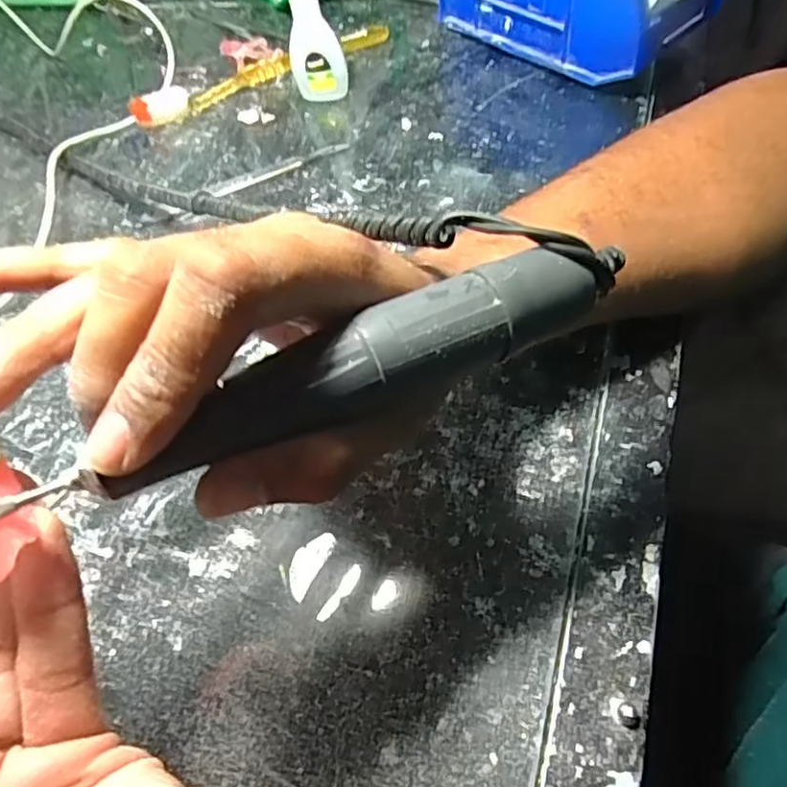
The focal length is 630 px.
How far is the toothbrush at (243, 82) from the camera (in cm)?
44.3
